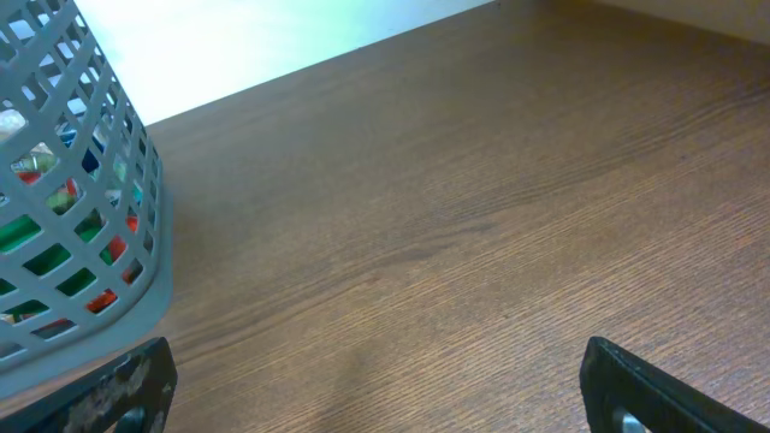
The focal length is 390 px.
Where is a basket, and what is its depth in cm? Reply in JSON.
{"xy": [84, 206], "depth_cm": 22.3}
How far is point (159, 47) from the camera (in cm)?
50.3
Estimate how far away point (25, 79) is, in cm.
19.9
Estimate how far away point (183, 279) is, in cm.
32.0
